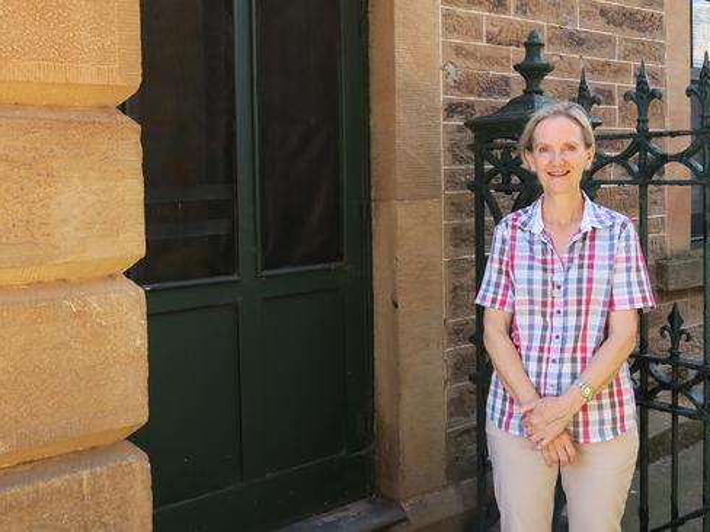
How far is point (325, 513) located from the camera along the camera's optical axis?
435cm

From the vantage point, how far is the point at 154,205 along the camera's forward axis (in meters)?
3.76

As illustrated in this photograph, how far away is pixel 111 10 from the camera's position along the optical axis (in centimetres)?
261

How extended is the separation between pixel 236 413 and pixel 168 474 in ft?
1.22

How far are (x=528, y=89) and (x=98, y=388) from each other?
2194 mm

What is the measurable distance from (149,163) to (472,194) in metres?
1.58

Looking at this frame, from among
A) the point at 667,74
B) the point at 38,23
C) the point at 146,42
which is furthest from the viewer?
the point at 667,74

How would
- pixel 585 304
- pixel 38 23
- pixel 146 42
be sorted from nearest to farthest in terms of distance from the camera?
pixel 38 23
pixel 585 304
pixel 146 42

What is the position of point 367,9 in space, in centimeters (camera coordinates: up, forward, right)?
(113, 439, 5)

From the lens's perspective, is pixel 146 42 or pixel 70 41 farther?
pixel 146 42

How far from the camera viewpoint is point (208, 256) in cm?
393

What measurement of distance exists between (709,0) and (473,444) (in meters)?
3.83

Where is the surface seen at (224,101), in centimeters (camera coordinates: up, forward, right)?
(65, 398, -51)

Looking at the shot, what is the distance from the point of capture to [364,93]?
4.40 metres

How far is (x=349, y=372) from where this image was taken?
14.5 feet

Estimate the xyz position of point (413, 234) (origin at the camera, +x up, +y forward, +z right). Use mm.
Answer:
(136, 4348, 257)

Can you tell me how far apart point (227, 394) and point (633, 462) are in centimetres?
168

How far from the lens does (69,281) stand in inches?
103

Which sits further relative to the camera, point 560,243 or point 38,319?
point 560,243

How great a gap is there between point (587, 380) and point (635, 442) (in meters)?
0.29

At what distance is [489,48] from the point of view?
4.69m

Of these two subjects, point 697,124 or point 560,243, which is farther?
point 697,124

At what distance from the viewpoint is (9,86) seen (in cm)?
246
